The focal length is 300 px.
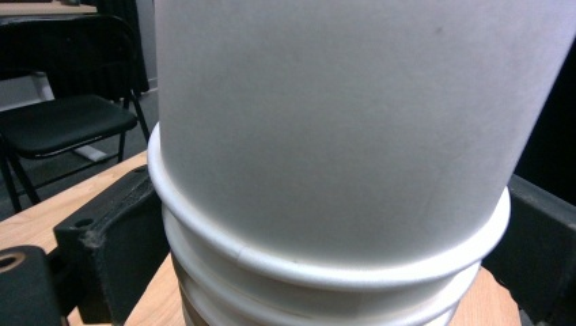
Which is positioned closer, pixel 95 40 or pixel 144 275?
pixel 144 275

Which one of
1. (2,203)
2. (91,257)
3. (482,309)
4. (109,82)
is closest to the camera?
(91,257)

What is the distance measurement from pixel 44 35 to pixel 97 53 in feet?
0.476

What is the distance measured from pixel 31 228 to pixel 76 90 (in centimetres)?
163.7

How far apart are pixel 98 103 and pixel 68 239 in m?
1.329

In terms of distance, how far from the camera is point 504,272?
7.3 centimetres

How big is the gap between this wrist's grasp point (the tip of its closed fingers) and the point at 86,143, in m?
1.097

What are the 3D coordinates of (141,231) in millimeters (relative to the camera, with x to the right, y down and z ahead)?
(-36, 17, 72)

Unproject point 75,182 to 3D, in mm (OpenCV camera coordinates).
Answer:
(-1024, 93, 1409)

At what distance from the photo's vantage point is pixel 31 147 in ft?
2.854

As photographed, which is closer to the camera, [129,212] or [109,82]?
[129,212]

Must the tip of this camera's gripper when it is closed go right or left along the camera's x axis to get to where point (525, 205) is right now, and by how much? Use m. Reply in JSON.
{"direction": "right", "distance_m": 0.044}

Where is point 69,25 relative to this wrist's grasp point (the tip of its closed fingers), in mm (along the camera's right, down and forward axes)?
(-670, -426, 772)

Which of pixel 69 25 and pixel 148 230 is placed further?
pixel 69 25

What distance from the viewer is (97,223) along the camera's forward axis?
0.203 feet

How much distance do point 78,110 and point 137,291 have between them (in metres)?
1.291

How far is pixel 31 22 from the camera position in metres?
0.821

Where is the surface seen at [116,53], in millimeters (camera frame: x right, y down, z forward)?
(-603, -385, 1026)

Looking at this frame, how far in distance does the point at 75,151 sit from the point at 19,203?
53.7 centimetres

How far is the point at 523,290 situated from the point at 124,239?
94 millimetres

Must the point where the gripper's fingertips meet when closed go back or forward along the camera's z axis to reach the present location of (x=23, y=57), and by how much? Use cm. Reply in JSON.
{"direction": "forward", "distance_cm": 74.2}

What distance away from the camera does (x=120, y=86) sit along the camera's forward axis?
6.289ft

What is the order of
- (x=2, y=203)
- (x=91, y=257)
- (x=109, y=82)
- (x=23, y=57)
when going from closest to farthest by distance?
(x=91, y=257) → (x=23, y=57) → (x=2, y=203) → (x=109, y=82)

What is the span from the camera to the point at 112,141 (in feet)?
5.583

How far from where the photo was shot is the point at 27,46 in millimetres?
846

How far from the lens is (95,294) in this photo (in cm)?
6.3

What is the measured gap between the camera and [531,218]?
66mm
